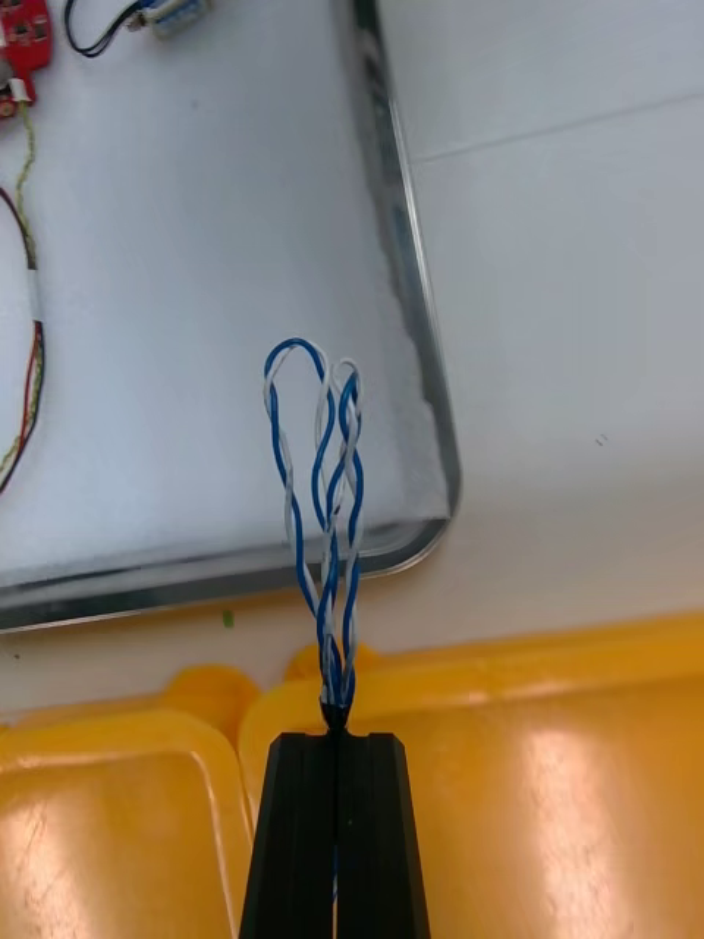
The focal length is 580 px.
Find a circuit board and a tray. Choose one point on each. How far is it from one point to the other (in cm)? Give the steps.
Circuit board: at (25, 34), depth ≈ 26.9 cm
Tray: at (91, 304), depth ≈ 27.4 cm
Offset across the image ≈ 12.9 cm
Depth offset = 27.4 - 26.9 = 0.5 cm
Total distance = √(offset across the image² + depth offset²) = √(12.9² + 0.5²) = 12.9 cm
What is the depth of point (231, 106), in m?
0.27
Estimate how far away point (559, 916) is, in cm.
26.6
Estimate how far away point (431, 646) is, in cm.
26.8
